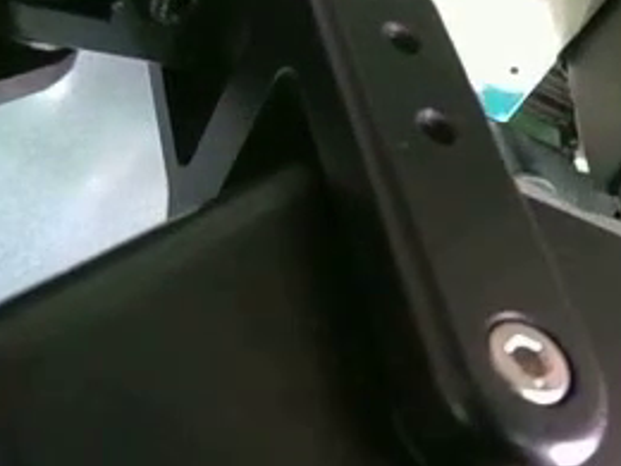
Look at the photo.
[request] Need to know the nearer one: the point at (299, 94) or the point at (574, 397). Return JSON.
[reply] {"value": "point at (574, 397)"}
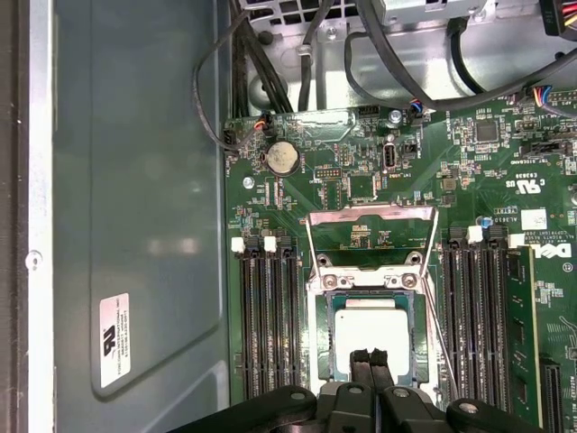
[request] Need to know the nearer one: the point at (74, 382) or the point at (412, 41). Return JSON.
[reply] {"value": "point at (74, 382)"}
